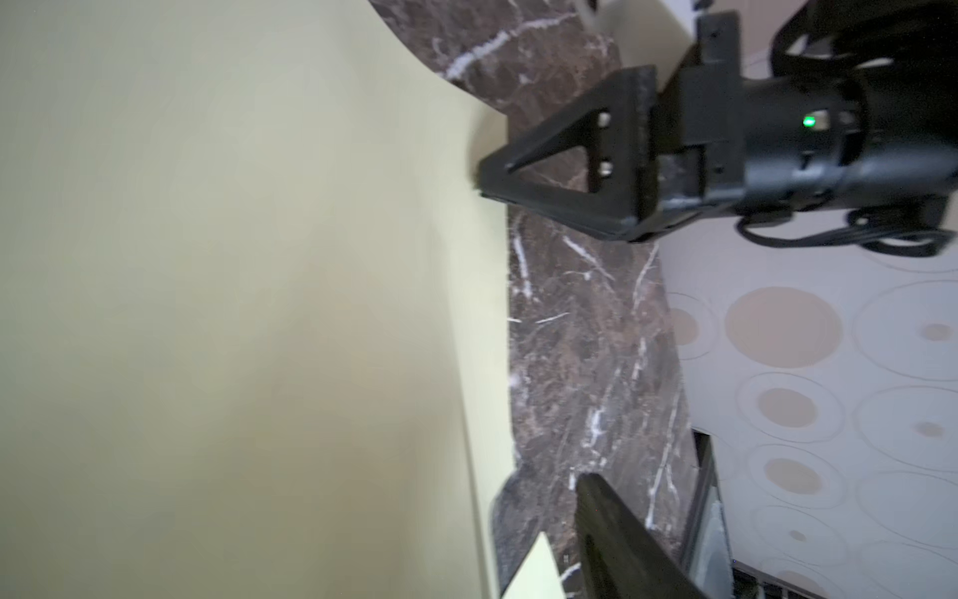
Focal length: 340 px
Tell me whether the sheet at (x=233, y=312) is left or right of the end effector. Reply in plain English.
The lateral correction needed for the sheet at (x=233, y=312) is to the left.
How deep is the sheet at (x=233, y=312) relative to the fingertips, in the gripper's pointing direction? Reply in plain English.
In the pointing direction, the distance still to close between the jaws and the sheet at (x=233, y=312) is 0.033 meters.
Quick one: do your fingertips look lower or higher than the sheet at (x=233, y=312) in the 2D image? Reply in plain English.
In the 2D image, the fingertips appear lower than the sheet at (x=233, y=312).
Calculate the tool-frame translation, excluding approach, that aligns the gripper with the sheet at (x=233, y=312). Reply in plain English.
The sideways and vertical offset from the gripper's axis to the sheet at (x=233, y=312) is 0.079 meters to the left and 0.035 meters up.
